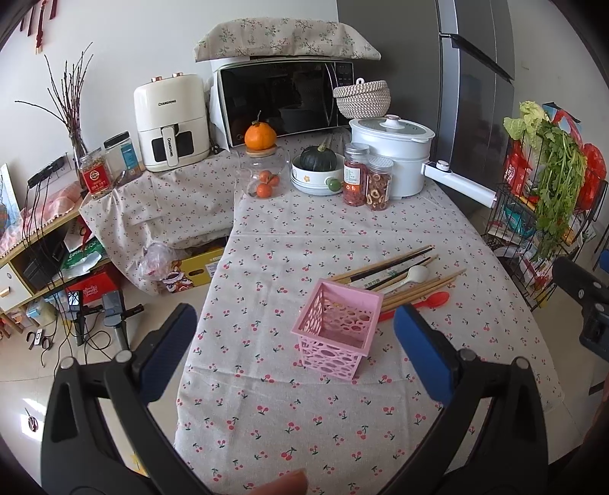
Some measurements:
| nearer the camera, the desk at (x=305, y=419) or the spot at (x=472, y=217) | desk at (x=305, y=419) |
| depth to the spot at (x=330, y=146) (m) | 0.811 |
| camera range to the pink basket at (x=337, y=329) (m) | 0.301 |
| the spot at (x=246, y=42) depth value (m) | 0.440 |
